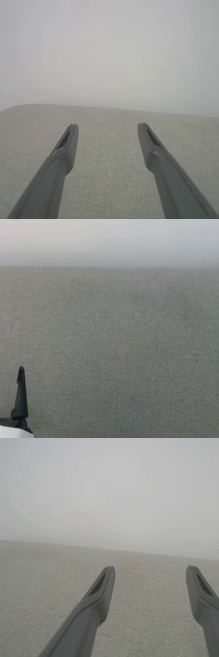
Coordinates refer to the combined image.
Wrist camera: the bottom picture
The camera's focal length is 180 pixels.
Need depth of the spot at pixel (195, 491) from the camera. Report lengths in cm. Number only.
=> 48.1
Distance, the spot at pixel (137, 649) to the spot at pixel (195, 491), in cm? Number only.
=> 45.5
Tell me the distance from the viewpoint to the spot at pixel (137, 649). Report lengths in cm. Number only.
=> 22.2
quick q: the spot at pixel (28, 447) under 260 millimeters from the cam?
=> no
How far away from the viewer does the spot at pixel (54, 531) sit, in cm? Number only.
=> 71.6
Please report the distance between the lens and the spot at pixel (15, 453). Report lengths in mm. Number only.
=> 614
